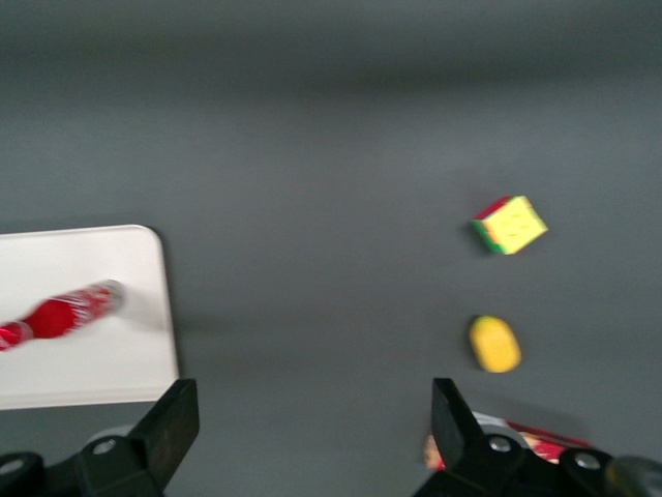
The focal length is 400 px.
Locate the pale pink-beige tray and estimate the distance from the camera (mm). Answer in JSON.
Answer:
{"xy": [103, 362], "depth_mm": 605}

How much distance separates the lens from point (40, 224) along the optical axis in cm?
58.9

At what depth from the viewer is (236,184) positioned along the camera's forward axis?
57.5cm

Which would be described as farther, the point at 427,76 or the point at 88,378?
the point at 88,378

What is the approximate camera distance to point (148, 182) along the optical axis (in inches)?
22.77

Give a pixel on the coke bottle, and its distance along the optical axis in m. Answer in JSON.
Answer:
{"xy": [61, 311], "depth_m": 0.474}

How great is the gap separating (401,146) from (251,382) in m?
0.414

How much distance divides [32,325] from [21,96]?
351 millimetres

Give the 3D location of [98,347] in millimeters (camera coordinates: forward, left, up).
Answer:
(603, 361, -150)

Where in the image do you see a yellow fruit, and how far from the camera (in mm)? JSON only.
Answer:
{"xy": [494, 344], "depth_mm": 539}

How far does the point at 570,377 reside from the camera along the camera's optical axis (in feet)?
1.935

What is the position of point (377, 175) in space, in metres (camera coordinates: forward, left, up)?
(0.569, -0.059, 0.105)

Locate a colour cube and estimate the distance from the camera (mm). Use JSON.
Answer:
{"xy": [509, 224], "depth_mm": 514}

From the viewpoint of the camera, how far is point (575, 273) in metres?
0.575

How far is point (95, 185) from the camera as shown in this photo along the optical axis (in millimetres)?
581

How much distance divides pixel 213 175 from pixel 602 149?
21.83 inches

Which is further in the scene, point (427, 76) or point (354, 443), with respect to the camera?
point (354, 443)

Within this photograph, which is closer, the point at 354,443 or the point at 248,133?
the point at 248,133

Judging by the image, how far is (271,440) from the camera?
611 millimetres

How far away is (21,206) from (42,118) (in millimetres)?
134

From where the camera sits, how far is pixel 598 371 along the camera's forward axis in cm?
58.8
